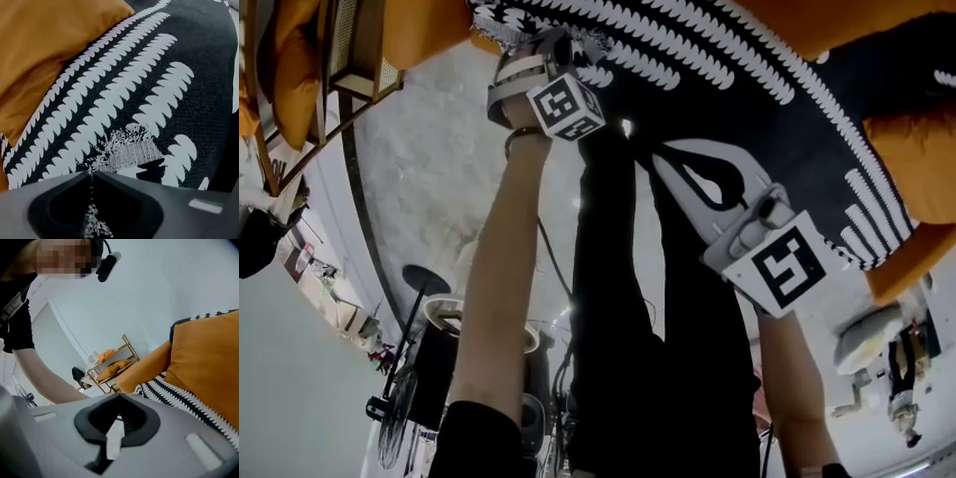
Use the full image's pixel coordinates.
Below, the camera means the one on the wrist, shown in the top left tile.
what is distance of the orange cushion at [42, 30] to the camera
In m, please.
The camera is 0.141 m from the orange cushion at [42, 30].
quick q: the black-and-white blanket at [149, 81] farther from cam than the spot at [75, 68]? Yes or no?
No
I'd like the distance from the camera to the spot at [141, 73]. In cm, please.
That's 18.8 cm.
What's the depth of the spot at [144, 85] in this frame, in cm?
It's about 17.9 cm away.
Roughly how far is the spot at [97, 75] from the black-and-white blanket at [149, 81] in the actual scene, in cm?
roughly 9.6 cm
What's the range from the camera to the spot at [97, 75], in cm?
It's about 19.9 cm away.
